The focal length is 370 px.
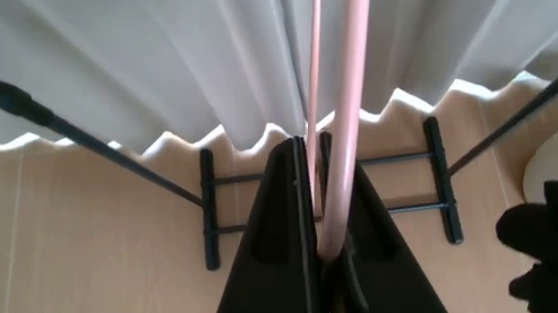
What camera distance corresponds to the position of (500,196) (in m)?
1.11

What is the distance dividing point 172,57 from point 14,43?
28.7 centimetres

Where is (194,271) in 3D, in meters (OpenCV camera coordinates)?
(-0.274, 0.375, 1.185)

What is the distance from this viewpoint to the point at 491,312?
1.03 metres

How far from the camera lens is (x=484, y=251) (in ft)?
3.52

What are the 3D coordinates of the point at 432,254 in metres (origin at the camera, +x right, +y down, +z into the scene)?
(0.463, 0.297, 1.093)

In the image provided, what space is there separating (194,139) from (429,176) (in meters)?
0.78

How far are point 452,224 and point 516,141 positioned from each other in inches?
13.55

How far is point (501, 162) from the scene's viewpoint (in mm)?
1138

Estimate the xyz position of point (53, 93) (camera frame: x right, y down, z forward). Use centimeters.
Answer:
(-53.1, -14.9, 87.3)

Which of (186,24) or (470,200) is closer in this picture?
(186,24)

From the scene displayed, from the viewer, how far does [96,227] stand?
1.28 m

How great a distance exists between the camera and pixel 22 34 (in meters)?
0.67

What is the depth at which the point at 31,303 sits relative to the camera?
4.062 feet

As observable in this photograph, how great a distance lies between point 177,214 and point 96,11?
0.75 metres

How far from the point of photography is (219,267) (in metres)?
1.18

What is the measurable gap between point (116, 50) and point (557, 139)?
106.9cm

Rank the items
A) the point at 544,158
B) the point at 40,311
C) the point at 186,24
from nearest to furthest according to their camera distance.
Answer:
1. the point at 186,24
2. the point at 544,158
3. the point at 40,311

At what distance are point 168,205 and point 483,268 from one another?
1014 mm

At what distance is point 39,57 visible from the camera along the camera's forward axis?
743mm

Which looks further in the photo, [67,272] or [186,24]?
[67,272]

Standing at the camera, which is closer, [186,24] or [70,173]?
[186,24]

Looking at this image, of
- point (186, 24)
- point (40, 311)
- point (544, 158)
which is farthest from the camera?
point (40, 311)
